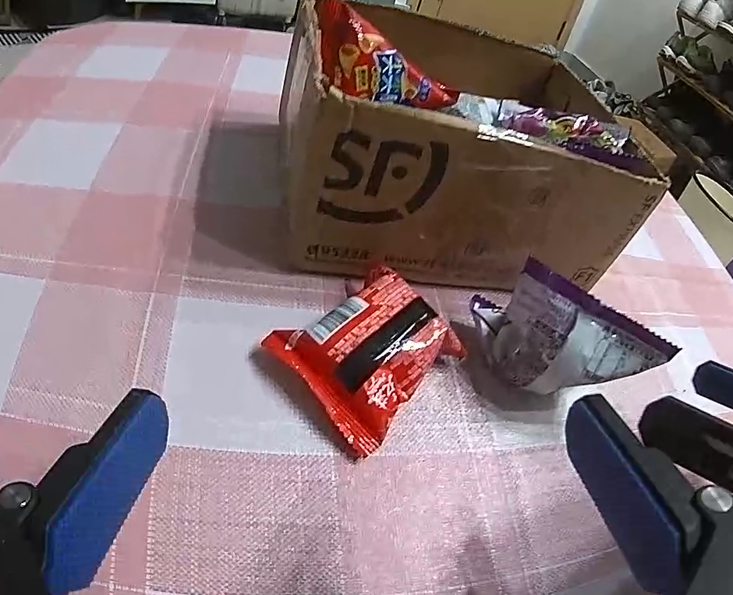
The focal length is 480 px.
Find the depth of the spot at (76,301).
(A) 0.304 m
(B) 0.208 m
B
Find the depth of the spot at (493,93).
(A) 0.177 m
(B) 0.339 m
B
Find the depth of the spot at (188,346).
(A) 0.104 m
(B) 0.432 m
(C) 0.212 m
C
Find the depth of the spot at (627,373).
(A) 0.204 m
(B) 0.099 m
A
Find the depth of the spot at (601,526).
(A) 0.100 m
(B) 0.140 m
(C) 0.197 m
C
